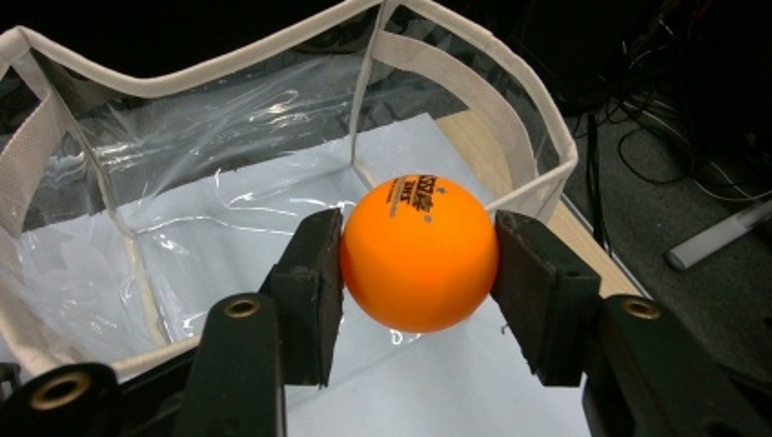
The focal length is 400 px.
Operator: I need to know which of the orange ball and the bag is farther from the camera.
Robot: bag
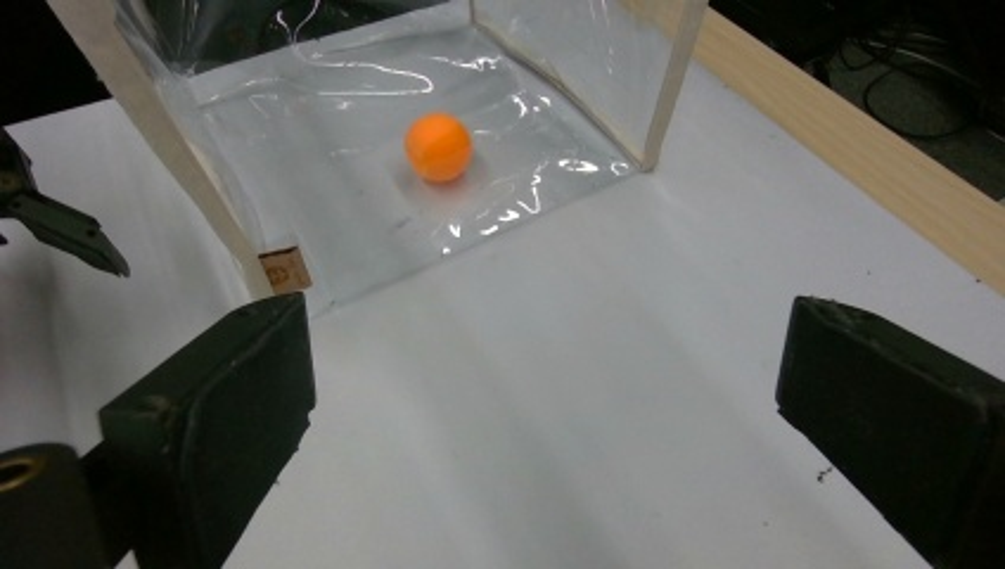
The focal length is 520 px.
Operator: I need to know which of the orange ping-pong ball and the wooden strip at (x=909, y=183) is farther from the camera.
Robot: wooden strip
